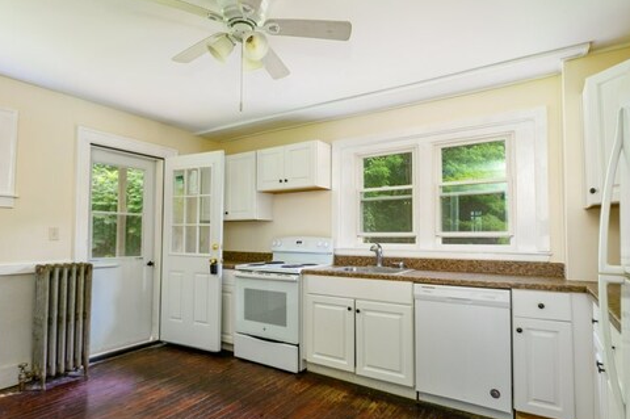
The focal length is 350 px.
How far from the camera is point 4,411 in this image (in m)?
2.23

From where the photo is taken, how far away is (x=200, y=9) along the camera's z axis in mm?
1693

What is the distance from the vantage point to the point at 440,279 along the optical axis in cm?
246

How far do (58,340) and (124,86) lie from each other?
218cm

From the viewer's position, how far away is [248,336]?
328 cm

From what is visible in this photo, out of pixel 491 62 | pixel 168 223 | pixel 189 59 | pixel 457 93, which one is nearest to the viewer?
pixel 189 59

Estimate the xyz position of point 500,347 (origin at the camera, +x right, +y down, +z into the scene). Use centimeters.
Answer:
(119, 89, 223)

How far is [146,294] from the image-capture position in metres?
3.76

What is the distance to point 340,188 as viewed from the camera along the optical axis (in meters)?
3.65

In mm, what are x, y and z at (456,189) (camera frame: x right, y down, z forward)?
(1234, -162, 3143)

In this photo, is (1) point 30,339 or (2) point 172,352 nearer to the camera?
(1) point 30,339

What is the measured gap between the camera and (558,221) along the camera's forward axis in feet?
8.76

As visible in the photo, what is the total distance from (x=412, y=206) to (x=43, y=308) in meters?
3.24

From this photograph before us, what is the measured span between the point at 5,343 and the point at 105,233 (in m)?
1.21

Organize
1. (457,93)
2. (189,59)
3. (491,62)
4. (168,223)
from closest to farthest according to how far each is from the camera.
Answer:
(189,59) → (491,62) → (457,93) → (168,223)

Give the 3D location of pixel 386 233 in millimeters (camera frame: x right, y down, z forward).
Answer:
(690, 240, 3431)

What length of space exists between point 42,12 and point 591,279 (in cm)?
376

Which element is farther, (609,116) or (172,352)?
(172,352)

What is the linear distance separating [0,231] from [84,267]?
0.64m

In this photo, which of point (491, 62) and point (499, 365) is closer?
point (499, 365)

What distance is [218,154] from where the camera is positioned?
368 cm

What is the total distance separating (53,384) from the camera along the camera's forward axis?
2.67 m

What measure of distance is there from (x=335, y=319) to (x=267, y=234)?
5.10ft
